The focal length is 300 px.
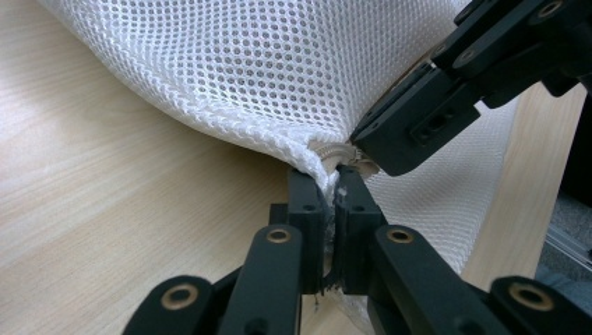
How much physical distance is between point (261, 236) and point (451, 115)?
78mm

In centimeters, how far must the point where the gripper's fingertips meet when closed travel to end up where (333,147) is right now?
2.0

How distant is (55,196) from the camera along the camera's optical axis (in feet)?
0.482

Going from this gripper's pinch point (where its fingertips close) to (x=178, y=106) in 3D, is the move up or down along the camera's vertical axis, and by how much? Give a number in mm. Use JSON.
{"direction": "up", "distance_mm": 32}

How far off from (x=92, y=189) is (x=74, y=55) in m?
0.119

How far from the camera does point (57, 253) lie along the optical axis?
5.19 inches

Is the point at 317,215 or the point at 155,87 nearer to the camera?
the point at 317,215

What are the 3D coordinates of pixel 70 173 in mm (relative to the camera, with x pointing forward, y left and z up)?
(156, 117, -3)

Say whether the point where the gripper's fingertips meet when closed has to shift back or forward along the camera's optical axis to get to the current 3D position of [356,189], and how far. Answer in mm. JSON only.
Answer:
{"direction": "back", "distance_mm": 23}

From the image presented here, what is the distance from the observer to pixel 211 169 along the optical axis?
0.181 meters

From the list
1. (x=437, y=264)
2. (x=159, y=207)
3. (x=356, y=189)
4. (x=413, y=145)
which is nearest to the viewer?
(x=437, y=264)

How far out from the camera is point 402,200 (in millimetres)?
163

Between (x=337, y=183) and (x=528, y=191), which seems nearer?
(x=337, y=183)

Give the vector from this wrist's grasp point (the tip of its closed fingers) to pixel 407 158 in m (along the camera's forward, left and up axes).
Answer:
(0.005, -0.034, 0.011)

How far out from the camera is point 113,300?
126mm

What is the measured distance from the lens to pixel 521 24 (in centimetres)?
10.4

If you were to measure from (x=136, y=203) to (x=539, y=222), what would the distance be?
0.904ft

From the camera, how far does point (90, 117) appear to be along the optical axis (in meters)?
0.181

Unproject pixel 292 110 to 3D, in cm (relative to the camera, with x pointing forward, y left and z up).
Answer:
(14.3, 0.2, 2.7)

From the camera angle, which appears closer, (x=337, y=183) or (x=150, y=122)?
(x=337, y=183)

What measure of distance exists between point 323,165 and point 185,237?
0.085 metres

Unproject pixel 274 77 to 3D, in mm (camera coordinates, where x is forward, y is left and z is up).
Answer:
(144, 10, 43)

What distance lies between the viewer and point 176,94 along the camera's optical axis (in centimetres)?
12.4

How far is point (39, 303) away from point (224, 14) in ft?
0.489

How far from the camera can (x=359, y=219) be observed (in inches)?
3.03

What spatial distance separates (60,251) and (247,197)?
89 millimetres

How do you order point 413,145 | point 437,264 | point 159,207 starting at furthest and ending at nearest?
1. point 159,207
2. point 413,145
3. point 437,264
